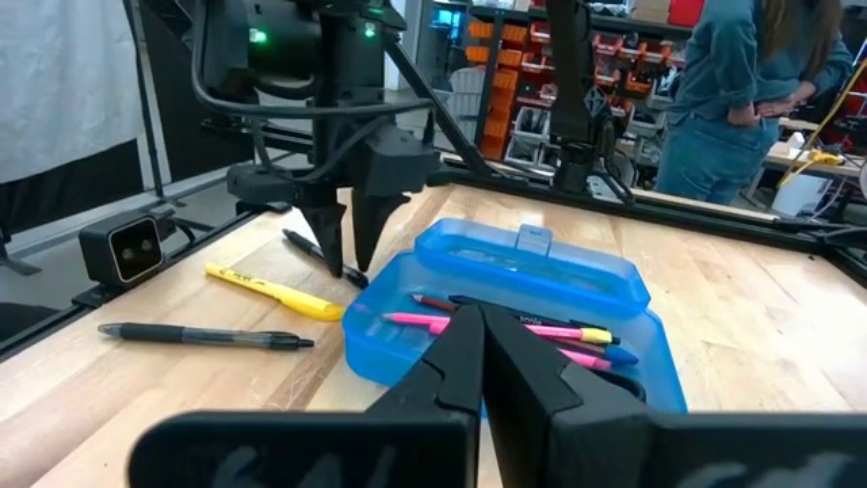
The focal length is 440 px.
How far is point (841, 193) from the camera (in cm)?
230.2
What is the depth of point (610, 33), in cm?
199.7
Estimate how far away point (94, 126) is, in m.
2.06
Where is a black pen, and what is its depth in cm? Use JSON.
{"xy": [152, 332], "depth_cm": 30.2}
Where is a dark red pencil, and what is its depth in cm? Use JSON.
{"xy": [426, 300], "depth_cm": 38.0}
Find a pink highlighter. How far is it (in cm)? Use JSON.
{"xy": [564, 334], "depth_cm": 33.4}
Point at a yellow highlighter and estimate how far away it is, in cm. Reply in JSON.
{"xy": [323, 311], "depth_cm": 34.7}
